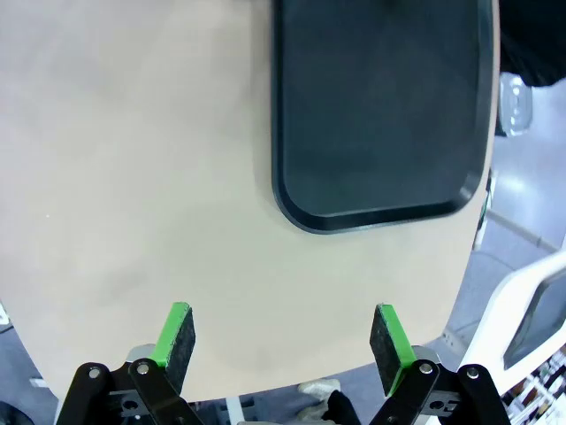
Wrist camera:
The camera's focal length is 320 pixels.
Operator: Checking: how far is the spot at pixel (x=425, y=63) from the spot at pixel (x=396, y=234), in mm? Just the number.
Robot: 192
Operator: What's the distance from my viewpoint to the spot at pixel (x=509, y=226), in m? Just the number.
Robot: 1.430
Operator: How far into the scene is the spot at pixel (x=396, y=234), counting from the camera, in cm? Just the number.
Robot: 35.1
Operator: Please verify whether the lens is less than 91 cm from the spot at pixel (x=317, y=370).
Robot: Yes.
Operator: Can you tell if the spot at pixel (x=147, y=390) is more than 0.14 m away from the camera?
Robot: No.
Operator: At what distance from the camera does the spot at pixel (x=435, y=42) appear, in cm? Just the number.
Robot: 26.8
